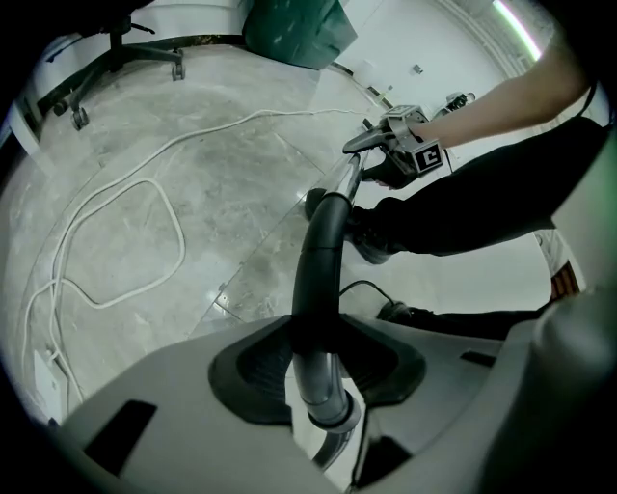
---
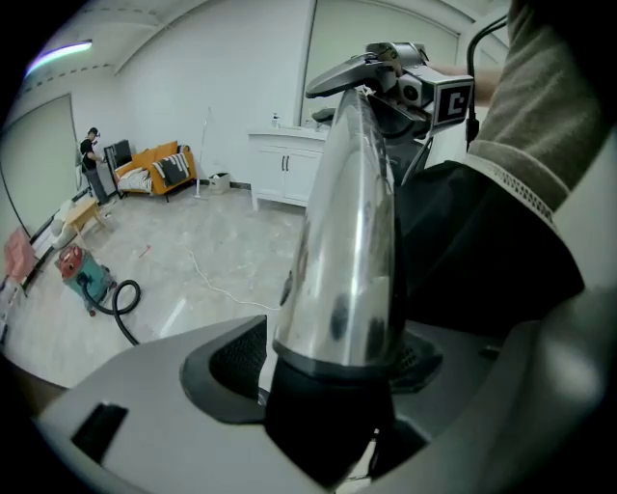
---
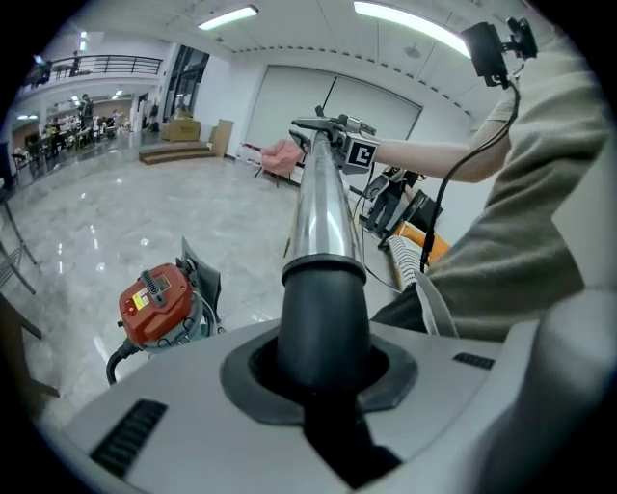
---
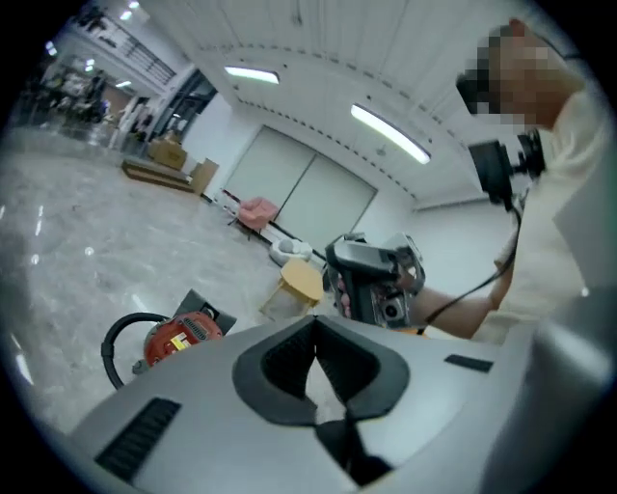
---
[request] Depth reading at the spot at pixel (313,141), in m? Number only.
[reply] 3.111
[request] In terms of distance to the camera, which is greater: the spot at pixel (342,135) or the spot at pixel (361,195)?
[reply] spot at pixel (361,195)
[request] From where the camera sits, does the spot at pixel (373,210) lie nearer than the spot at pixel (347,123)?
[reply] No.
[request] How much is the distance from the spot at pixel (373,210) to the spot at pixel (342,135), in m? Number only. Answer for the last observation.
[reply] 1.839
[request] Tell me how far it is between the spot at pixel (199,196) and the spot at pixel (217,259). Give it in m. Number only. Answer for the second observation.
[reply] 1.242
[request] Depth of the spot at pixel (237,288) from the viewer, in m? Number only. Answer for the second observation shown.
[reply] 0.816
